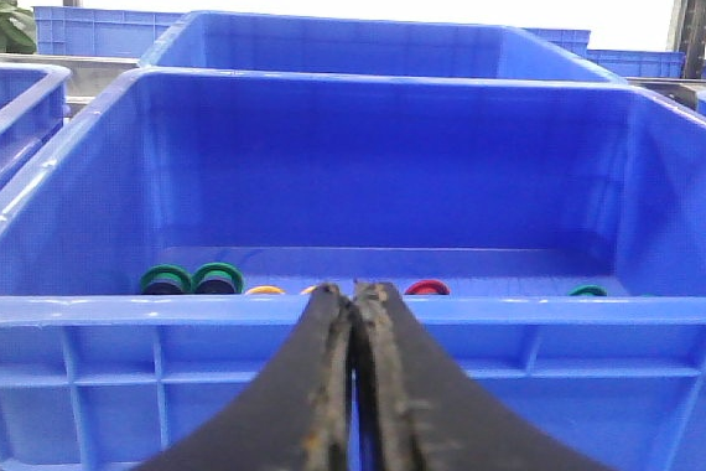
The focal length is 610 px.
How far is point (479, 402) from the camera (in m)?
0.07
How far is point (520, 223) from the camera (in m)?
0.56
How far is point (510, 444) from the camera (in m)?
0.06
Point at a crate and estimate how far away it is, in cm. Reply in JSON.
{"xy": [207, 39], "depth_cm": 75.6}
